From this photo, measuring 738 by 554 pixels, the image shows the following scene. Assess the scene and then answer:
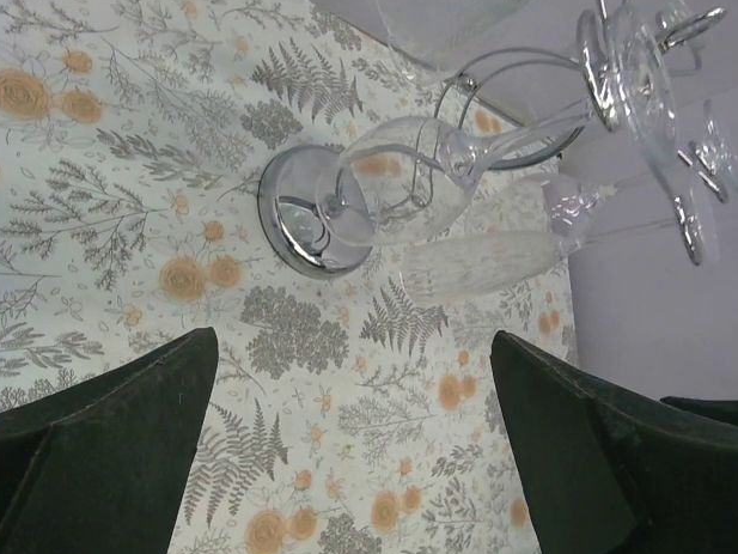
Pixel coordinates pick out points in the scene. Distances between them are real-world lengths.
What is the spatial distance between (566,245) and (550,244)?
1.0 centimetres

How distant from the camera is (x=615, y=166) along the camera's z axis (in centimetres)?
92.6

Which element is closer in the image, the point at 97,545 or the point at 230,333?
the point at 97,545

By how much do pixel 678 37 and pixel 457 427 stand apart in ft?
1.563

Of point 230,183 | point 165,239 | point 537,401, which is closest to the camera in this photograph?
point 537,401

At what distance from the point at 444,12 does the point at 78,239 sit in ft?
1.005

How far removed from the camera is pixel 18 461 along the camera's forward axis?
6.1 cm

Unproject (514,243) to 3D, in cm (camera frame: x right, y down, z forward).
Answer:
(10.3, -2.4, 33.3)

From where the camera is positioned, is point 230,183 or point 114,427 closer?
point 114,427

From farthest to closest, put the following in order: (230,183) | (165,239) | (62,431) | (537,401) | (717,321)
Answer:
(717,321)
(230,183)
(165,239)
(537,401)
(62,431)

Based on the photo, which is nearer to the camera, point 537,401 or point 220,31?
point 537,401

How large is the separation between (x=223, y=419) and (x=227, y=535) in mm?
96

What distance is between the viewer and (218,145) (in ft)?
1.477

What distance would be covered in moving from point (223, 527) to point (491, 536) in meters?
0.384

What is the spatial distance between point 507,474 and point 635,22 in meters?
0.605

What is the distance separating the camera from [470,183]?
27.4 centimetres

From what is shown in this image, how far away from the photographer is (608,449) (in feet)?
0.265

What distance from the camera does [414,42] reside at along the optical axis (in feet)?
0.946

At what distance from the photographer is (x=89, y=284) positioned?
35.4 cm

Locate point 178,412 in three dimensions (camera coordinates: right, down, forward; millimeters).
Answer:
(-48, 34, 116)

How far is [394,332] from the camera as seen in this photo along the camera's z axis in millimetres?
560

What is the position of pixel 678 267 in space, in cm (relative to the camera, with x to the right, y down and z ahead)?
(52.8, -1.6, 80.3)

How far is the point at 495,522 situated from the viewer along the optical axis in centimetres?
62.3
